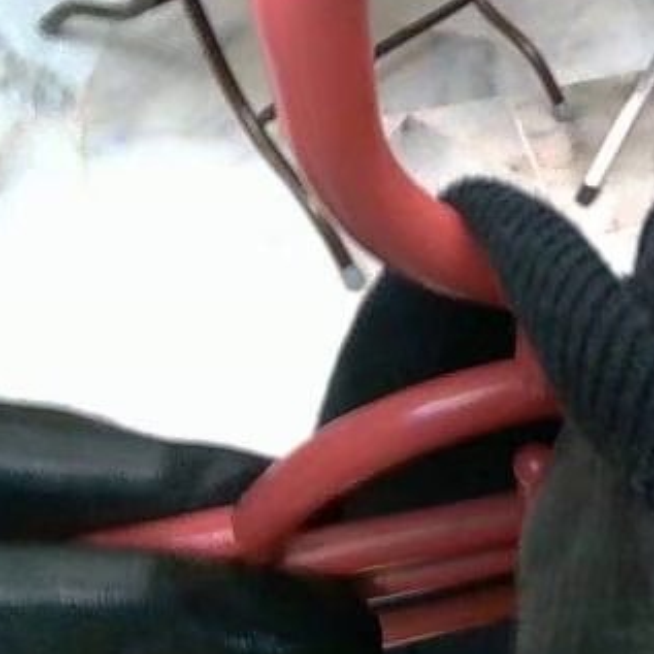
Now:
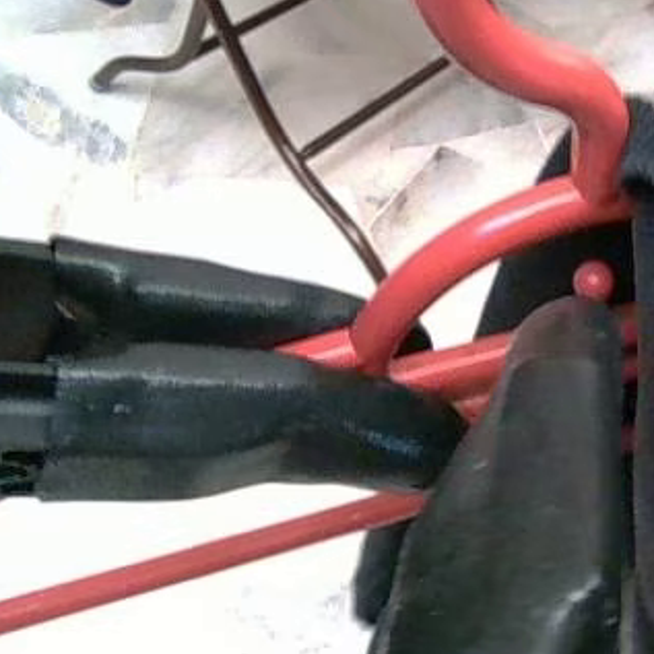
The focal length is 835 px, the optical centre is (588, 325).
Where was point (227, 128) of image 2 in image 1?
[185, 84]
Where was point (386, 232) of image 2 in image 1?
hidden
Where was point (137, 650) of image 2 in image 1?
hidden
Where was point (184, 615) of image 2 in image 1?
hidden
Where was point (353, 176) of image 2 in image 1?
hidden
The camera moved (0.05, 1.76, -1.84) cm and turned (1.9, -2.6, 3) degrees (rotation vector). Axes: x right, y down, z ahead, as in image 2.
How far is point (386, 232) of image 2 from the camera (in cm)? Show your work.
Match in image 1: hidden, so can't triangulate
Depth by eye ~ 110.3 cm
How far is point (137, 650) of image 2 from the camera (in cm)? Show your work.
Match in image 1: hidden, so can't triangulate
Depth by eye ~ 81.2 cm
